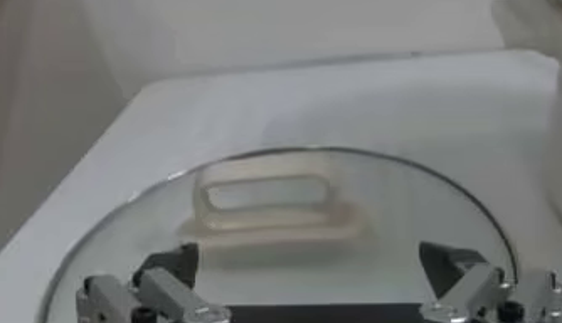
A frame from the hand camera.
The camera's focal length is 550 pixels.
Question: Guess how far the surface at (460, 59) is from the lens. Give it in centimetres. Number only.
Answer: 62.2

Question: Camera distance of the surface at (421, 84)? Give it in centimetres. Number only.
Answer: 57.2

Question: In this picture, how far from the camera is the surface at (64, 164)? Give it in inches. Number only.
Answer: 30.1

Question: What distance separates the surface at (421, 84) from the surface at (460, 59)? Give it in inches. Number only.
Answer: 3.3

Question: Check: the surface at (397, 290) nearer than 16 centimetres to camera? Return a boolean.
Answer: False

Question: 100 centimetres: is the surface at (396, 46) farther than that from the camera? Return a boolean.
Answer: False

